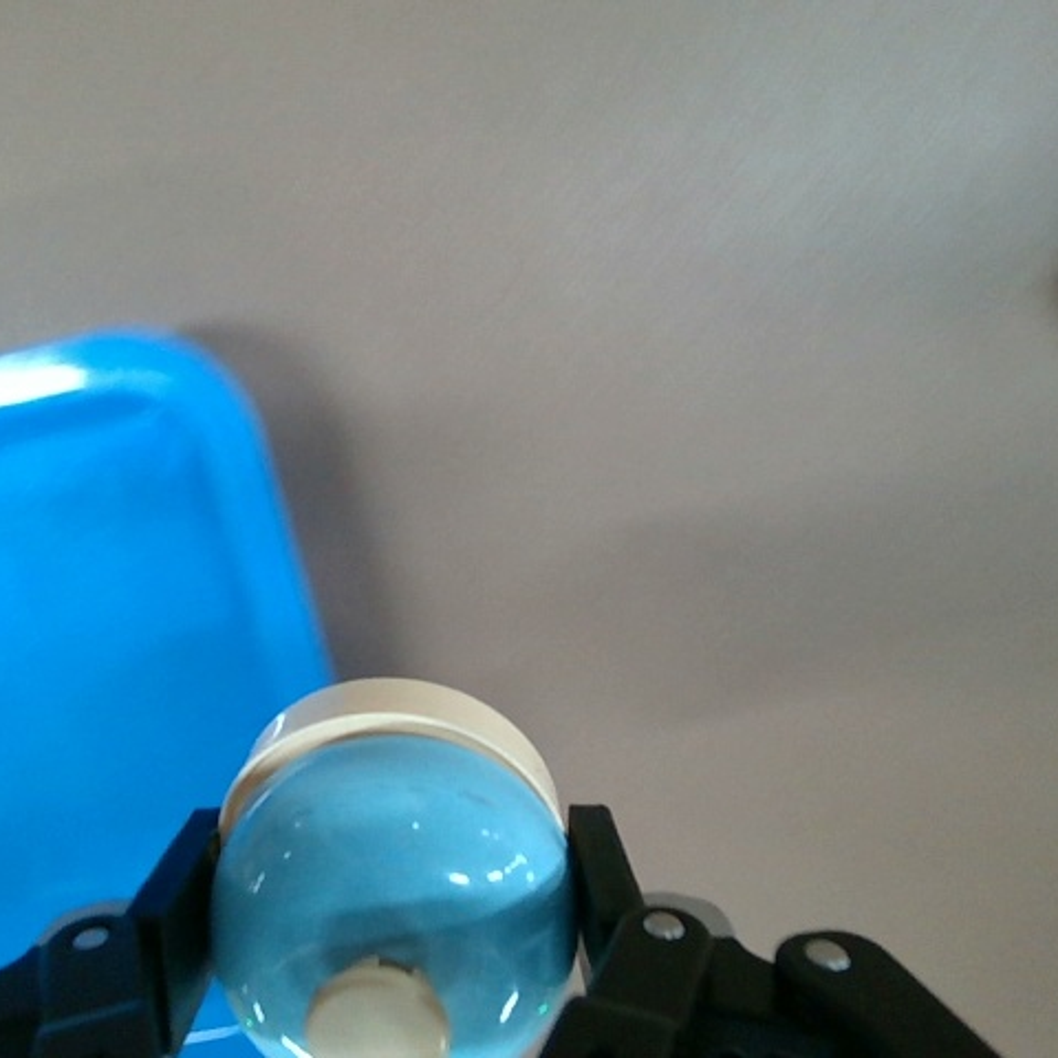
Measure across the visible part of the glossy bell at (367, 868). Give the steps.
Physical size ≈ 5.3 cm
Edge pixels: (217, 868), (569, 868)
Size in pixels = 569 - 217 = 352 px
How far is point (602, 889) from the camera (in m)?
0.125
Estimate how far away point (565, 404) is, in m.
0.254
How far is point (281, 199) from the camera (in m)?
0.243
